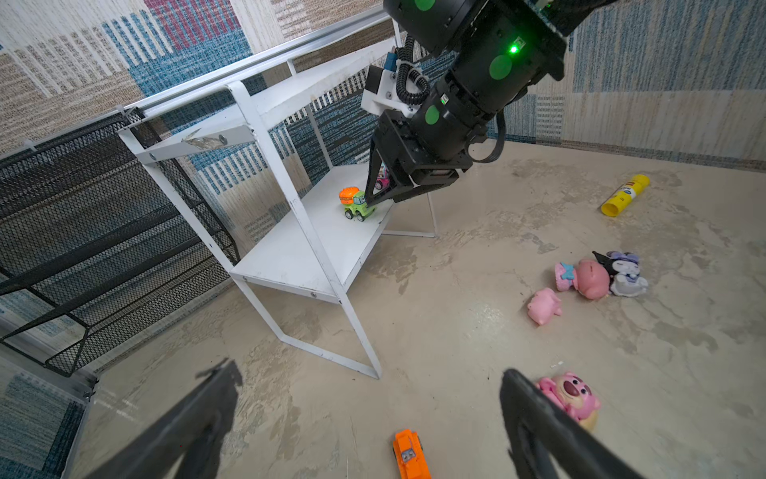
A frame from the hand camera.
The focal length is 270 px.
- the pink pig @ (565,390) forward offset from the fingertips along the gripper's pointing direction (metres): 0.108
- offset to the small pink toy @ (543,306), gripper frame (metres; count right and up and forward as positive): (0.231, -0.149, 0.204)
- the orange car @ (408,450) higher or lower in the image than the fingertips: lower
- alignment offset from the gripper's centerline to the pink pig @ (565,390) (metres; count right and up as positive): (0.198, -0.163)
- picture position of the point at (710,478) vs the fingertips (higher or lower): lower
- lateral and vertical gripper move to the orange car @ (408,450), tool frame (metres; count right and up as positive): (0.045, -0.229)
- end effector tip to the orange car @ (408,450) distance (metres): 0.251
